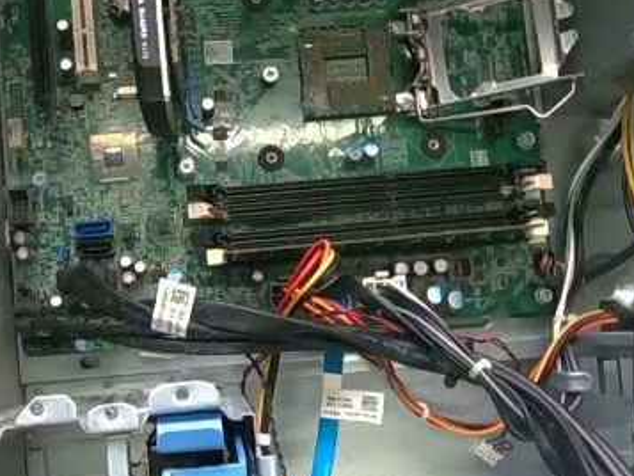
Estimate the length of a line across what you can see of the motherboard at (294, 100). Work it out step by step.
Physical size ≈ 23.0 cm
Opposite edges: (2, 100), (512, 100)
Size in pixels = 512 - 2 = 510 px
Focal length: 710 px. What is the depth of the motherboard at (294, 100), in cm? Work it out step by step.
Depth = focal length · physical size / size in pixels = 710 · 23.0 / 510 = 32.0 cm
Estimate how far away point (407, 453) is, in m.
0.333
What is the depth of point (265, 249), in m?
0.304
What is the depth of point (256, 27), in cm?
32.4
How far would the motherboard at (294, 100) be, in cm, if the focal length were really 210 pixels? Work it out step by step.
Depth = focal length · physical size / size in pixels = 210 · 23.0 / 510 = 9.5 cm
